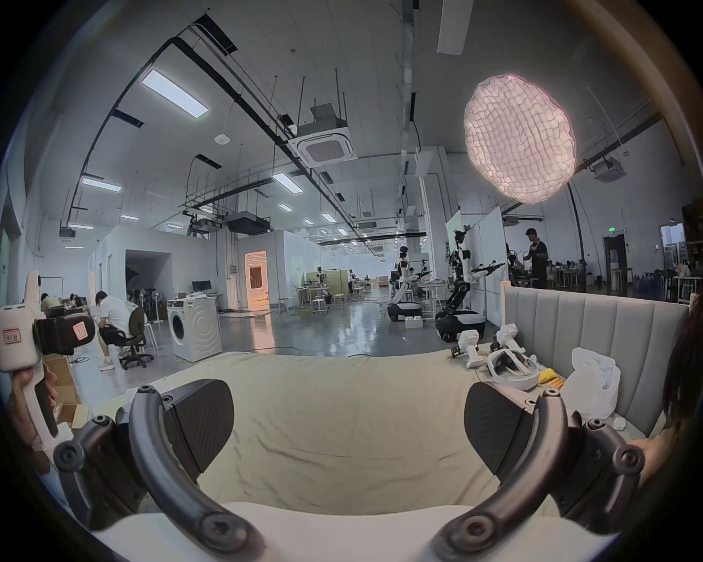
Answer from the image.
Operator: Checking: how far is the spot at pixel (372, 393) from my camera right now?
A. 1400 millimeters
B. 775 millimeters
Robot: B
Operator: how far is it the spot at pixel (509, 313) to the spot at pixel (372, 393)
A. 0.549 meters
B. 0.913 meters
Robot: B
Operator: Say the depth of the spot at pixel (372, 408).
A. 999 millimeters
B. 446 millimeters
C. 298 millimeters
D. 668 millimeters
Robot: D
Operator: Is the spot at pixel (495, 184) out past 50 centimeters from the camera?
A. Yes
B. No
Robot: A
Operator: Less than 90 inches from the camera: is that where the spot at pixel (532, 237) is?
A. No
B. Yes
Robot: A
